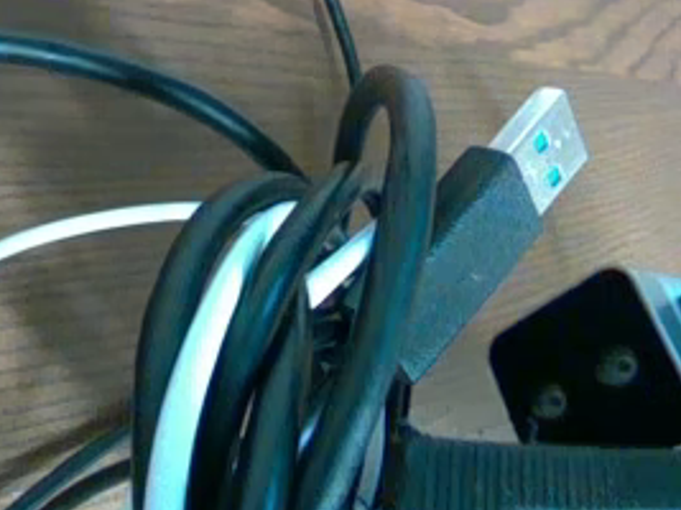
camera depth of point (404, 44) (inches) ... 13.3
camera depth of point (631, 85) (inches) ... 21.0
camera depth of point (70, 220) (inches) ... 7.9
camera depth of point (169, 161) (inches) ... 9.3
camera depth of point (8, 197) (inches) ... 7.6
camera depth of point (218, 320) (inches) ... 3.2
